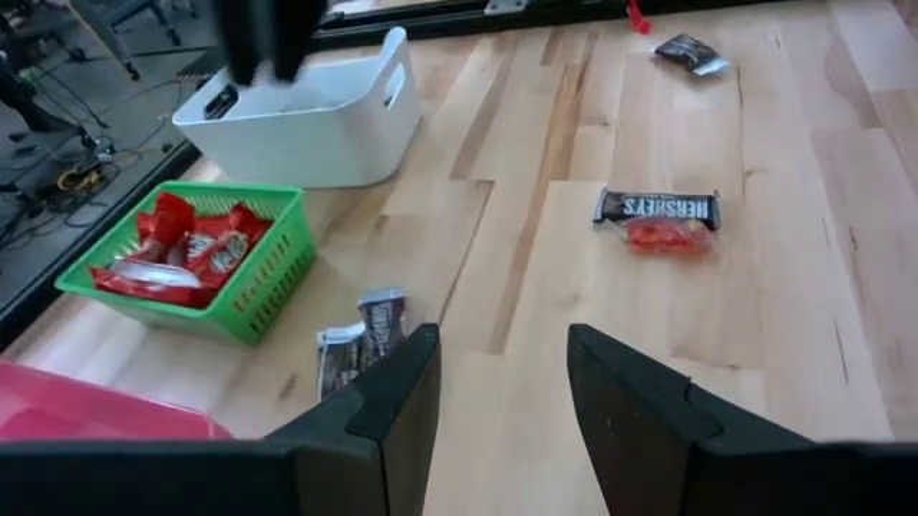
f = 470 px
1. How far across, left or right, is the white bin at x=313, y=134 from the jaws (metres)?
0.129 metres left.
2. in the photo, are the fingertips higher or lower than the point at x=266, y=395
Higher.
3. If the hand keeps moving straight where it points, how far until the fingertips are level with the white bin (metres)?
0.281 metres.
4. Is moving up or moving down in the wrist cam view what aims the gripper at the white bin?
Up.
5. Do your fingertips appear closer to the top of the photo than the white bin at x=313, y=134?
No.
